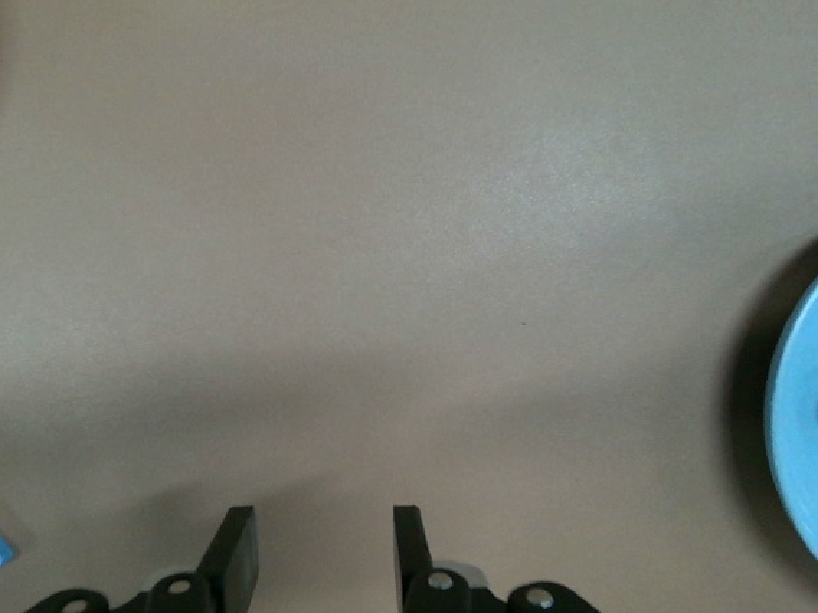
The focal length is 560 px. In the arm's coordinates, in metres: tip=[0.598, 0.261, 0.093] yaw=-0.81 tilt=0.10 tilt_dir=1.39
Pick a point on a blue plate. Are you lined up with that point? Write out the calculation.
Blue plate: at (794, 373)
Going straight down, the gripper lands at: (347, 449)
Error right in the image ≈ 0.196 m
Error up in the image ≈ 0.035 m
Image right, in the arm's axes = (cos(yaw), sin(yaw)) = (cos(-0.81), sin(-0.81)) = (0.689, -0.724)
Image up, in the arm's axes = (-sin(yaw), cos(yaw)) = (0.724, 0.689)
Move = error right · image right + error up · image up = 0.196 · (0.689, -0.724) + 0.035 · (0.724, 0.689) = (0.160, -0.118) m
Goal = tip + move = (0.598, 0.261) + (0.160, -0.118) = (0.758, 0.143) m
Length of the move = √(0.160² + (-0.118)²) = 0.199 m
Lined up (within 0.02 m)? 0.199 ≥ 0.02, so no
